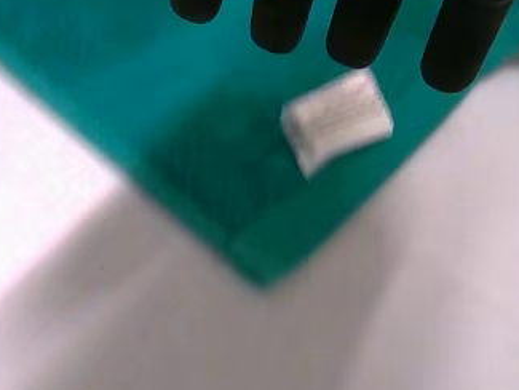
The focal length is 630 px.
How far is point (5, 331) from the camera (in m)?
0.183
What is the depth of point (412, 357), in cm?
19.5
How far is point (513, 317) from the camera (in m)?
0.212
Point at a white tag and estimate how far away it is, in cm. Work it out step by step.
Position in the image: (339, 122)
Opposite edges: (290, 144), (384, 97)
Size in the image = sqrt((384 - 290)^2 + (144 - 97)^2) = 105 px
Physical size: about 3.9 cm
Depth = focal length * physical size / size in the image = 630 * 3.9 / 105 = 23.4 cm
